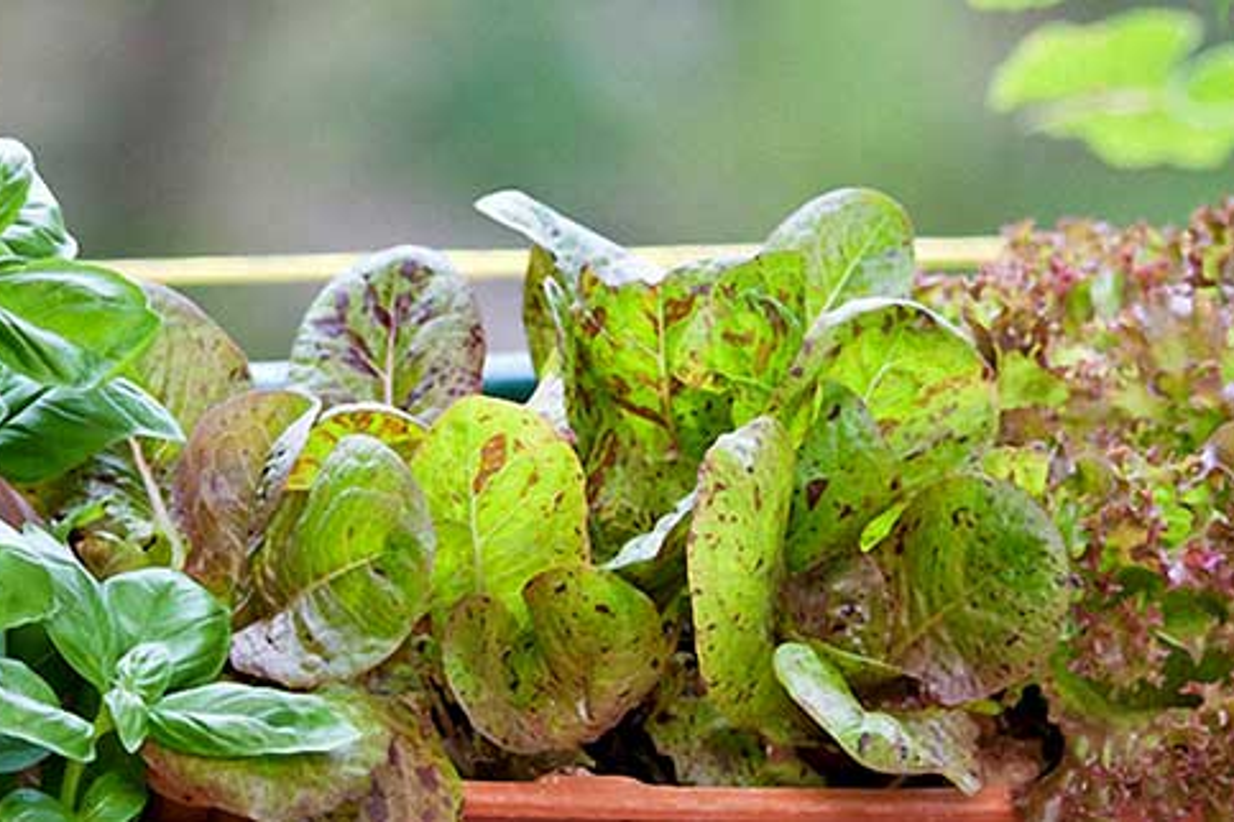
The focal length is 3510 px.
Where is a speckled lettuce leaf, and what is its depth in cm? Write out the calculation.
Location: (742, 575)
Edges: (742, 430), (744, 726)
Size in the image = √((744 − 742)² + (726 − 430)²) = 296 px
True size ≈ 9.5 cm
Distance = focal length × true size ÷ size in the image = 3510 × 9.5 ÷ 296 = 112.7 cm
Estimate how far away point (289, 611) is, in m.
1.149
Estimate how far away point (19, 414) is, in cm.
111.4
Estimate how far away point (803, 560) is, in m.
1.190
